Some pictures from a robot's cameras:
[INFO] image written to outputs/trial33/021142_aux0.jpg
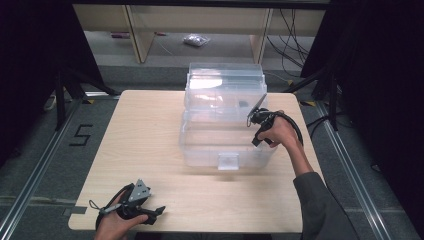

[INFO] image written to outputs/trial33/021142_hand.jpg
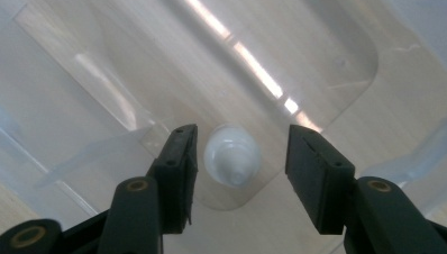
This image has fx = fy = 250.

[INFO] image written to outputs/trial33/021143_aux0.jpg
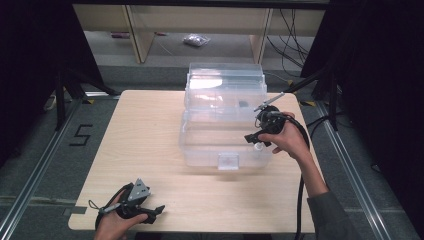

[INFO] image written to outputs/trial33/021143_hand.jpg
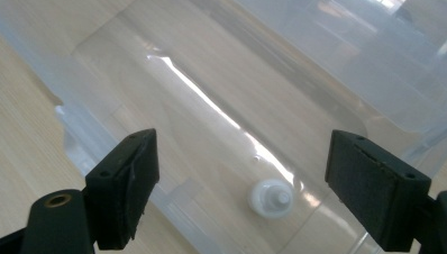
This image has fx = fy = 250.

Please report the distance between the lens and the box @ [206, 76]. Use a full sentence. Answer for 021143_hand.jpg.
The estimated depth of the box @ [206, 76] from the camera is 26.6 centimetres.

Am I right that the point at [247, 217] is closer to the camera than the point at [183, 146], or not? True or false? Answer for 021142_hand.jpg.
false

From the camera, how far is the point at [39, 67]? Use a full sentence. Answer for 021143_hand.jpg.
The point at [39, 67] appears at a camera distance of 16.9 centimetres.

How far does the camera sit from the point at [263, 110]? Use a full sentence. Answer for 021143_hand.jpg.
The point at [263, 110] sits 25.5 centimetres from the camera.

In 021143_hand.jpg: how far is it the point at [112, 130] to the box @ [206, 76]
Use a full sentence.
The box @ [206, 76] lies at a distance from the point at [112, 130] of about 11.4 centimetres.

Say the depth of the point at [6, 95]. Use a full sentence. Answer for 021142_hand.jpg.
The point at [6, 95] sits 17.5 centimetres from the camera.

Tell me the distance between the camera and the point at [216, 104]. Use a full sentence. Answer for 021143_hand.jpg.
The point at [216, 104] appears at a camera distance of 25.7 centimetres.

